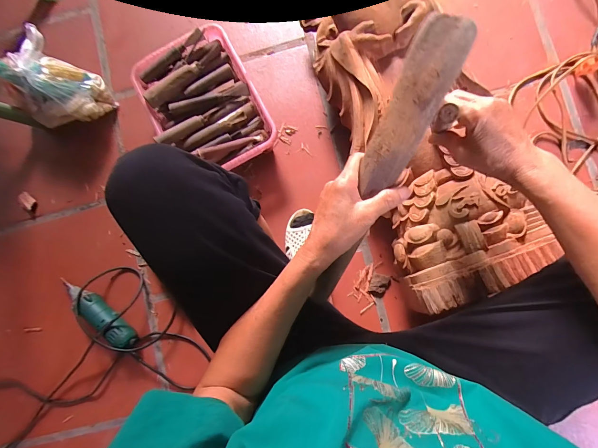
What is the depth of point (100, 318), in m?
0.635
